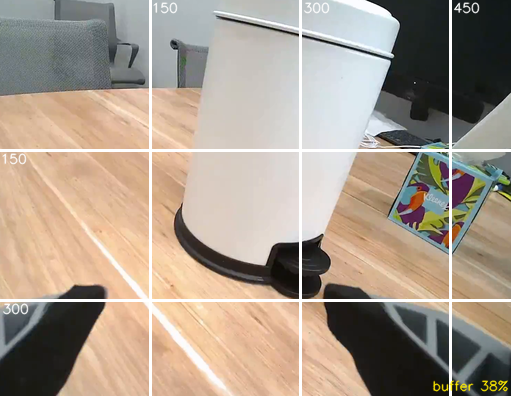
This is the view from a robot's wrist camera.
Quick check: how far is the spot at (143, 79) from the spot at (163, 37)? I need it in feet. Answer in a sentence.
Taking depth into account, the spot at (143, 79) and the spot at (163, 37) are 1.1 ft apart.
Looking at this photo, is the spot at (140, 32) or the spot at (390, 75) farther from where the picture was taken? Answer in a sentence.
Of the spot at (140, 32) and the spot at (390, 75), the more distant from the viewpoint is the spot at (140, 32).
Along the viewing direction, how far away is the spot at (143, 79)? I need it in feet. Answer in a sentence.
From the viewpoint of this photo, the spot at (143, 79) is 7.3 ft away.
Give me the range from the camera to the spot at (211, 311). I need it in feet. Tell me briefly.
The spot at (211, 311) sits 1.0 ft from the camera.
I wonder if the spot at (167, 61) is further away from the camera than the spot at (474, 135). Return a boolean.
True
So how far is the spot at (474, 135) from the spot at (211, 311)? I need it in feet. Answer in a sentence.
From the spot at (474, 135) to the spot at (211, 311) it is 1.4 ft.
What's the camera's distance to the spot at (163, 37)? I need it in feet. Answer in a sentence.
The estimated depth of the spot at (163, 37) from the camera is 6.9 ft.
